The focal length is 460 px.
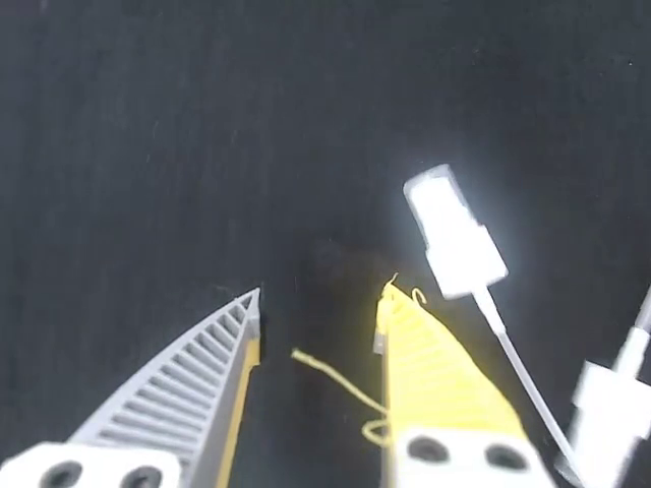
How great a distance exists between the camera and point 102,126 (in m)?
0.15

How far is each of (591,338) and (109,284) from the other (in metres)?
0.17

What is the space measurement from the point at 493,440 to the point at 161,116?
13.7 cm

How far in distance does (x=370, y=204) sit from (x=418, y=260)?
0.084ft

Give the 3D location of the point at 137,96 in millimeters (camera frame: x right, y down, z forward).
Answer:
(-59, -48, 157)

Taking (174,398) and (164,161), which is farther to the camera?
(164,161)

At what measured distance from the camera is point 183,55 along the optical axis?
159mm

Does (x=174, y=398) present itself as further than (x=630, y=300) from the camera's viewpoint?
No

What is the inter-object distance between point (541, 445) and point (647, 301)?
6.4 cm

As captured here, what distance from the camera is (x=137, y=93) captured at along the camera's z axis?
157mm

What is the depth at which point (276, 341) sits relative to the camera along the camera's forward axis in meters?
0.15

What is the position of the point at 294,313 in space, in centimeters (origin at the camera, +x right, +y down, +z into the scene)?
(-0.6, 2.6, 15.6)

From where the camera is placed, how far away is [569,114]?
168 mm

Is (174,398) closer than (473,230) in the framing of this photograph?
Yes

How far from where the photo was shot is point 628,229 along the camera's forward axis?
0.550ft

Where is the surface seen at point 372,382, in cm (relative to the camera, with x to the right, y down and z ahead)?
(2.0, 4.9, 15.7)

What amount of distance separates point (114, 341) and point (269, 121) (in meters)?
0.09

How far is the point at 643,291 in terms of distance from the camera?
0.17 m

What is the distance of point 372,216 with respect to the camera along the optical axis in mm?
161

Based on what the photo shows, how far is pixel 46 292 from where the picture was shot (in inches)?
5.94

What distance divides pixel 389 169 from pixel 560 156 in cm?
6.3
